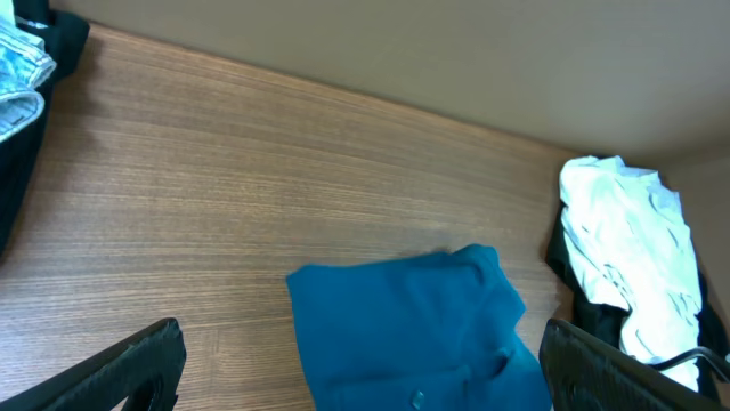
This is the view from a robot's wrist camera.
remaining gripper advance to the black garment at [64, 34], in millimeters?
270 mm
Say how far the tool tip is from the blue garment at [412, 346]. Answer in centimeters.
30.2 cm
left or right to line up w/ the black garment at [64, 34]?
Left
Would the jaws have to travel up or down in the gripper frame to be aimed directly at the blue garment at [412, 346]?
Down
